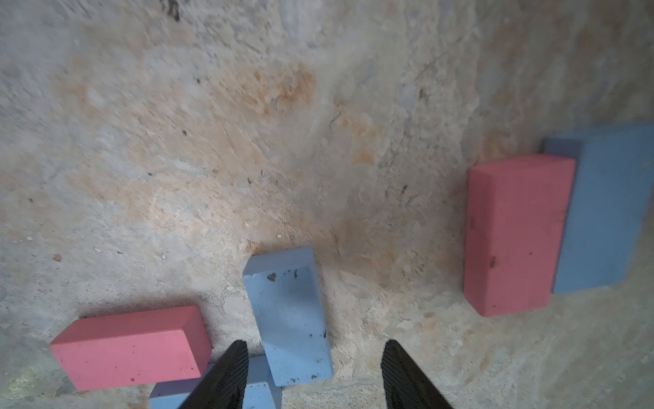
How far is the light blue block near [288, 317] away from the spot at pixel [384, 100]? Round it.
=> about 4 inches
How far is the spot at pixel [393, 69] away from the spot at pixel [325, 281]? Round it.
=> about 3 inches
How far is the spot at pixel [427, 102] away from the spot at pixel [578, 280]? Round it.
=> about 4 inches
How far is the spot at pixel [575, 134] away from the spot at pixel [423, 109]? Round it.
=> about 2 inches
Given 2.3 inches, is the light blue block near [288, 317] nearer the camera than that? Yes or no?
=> no
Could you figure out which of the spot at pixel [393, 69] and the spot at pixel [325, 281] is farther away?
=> the spot at pixel [325, 281]
